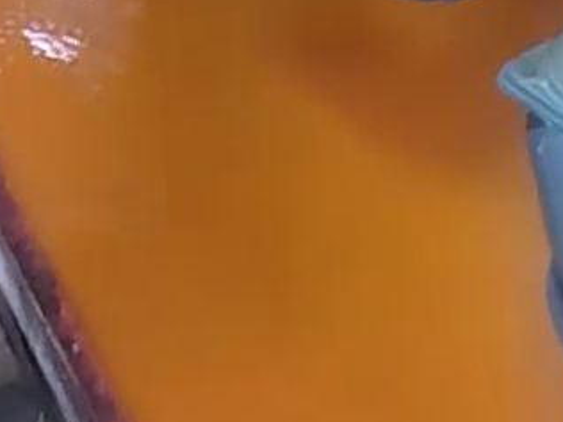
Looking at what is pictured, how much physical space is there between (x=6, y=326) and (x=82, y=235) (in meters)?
0.330

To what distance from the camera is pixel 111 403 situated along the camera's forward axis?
1.039 metres

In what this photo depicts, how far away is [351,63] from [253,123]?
149 millimetres

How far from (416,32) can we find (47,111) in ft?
1.627

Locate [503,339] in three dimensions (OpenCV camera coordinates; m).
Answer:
(0.259, 0.150, 1.261)

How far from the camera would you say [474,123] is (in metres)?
1.275

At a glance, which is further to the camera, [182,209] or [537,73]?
[182,209]

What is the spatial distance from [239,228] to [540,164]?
70.5 centimetres

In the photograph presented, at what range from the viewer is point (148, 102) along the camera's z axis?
133.6 cm

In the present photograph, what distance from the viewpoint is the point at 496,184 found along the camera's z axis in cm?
126.0

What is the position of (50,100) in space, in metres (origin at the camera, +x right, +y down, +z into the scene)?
(-0.313, -0.150, 1.333)

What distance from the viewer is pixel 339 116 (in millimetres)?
1310

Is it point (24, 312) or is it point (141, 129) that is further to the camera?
point (24, 312)

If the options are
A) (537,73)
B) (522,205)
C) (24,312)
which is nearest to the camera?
(537,73)

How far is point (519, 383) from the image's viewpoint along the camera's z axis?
1.253 metres

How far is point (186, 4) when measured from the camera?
136.1cm

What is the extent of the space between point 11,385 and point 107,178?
1.256 feet

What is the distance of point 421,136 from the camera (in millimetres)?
1291

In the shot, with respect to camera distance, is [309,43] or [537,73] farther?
[309,43]

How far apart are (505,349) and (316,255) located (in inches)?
9.72

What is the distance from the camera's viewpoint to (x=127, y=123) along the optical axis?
1333 millimetres

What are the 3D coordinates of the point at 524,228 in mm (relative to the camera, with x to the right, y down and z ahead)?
(285, 19, 1254)

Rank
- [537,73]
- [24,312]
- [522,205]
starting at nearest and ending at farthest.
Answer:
1. [537,73]
2. [522,205]
3. [24,312]
